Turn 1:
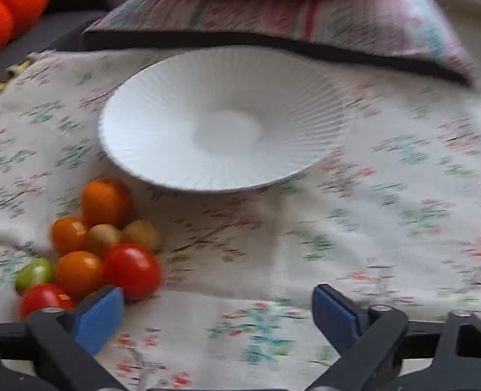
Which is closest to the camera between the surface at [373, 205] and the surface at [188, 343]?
the surface at [188, 343]
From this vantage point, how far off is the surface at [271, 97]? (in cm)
roughly 34.7 cm
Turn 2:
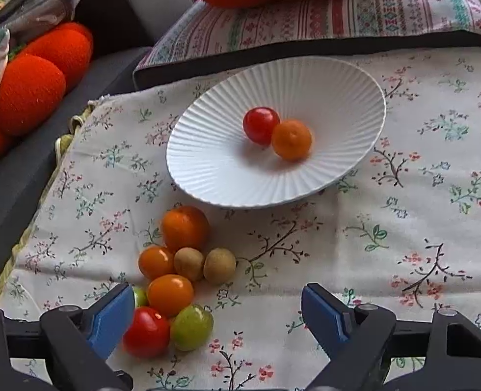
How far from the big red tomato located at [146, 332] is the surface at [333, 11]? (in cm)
roughly 42.9 cm
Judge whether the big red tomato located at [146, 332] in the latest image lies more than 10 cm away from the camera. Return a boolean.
true
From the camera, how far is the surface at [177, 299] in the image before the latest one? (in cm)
roughly 22.6 cm
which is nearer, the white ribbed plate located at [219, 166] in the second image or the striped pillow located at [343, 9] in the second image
the white ribbed plate
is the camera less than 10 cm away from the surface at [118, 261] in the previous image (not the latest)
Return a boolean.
false
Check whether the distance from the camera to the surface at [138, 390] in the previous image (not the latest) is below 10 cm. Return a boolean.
false
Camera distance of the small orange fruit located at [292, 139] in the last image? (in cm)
roughly 32.9 cm
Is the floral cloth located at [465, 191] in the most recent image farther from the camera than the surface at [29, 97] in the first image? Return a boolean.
false
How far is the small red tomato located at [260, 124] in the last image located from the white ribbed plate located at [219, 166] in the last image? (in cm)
roughly 5.8 cm
